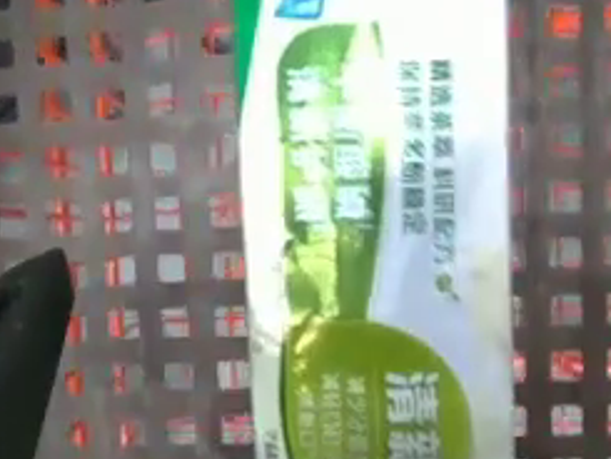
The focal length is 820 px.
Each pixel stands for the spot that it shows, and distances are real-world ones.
- Measure how far pixel (574,103) and pixel (554,168) are from each other.
- Around 13mm.
- distance camera pixel (574,103)
- Around 161mm.
- Which one's further back, pixel (427,213) or pixel (554,168)?
- Pixel (554,168).
